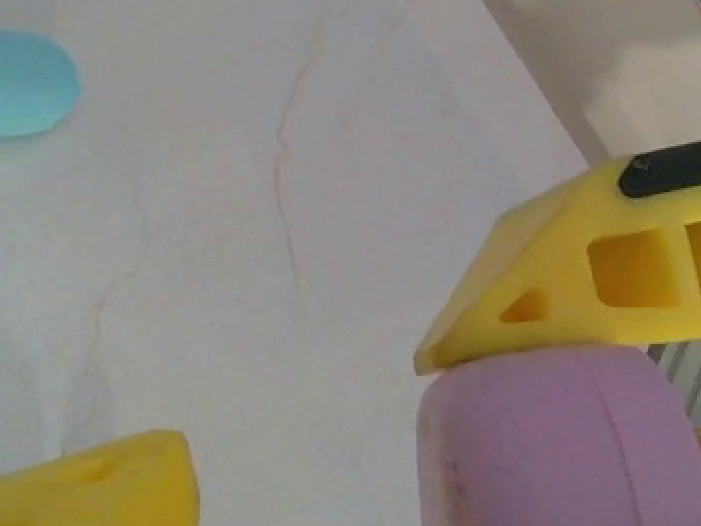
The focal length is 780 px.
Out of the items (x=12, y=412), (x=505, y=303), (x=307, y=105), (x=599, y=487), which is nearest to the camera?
(x=599, y=487)

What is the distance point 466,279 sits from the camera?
120 mm

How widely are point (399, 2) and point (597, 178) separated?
466mm

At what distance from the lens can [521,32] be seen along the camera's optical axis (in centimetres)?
68.0

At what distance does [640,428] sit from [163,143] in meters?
0.336

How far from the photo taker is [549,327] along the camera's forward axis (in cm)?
10.1

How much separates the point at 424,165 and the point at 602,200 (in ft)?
1.308

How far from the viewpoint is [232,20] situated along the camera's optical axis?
43.2 cm

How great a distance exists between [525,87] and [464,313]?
532 millimetres

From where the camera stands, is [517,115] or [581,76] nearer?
[517,115]

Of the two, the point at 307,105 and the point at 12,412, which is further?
the point at 307,105

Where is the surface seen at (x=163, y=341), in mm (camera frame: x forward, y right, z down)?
(351, -80, 33)

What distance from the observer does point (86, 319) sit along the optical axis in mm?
333

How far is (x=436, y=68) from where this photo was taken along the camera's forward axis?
0.539 metres

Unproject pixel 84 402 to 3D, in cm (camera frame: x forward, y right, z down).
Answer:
(32.3, -10.3, 5.4)

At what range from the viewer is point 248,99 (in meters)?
0.421

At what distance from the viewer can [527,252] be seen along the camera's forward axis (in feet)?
0.340

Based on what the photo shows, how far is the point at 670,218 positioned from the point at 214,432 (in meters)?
0.283

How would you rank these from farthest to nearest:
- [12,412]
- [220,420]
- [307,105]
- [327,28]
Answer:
[327,28] > [307,105] > [220,420] > [12,412]

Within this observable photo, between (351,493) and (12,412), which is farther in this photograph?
(351,493)

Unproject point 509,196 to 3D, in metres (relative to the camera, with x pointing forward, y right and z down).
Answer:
(0.546, 0.114, -0.047)

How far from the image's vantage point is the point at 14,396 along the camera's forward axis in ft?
1.009

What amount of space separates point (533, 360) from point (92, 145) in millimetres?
311
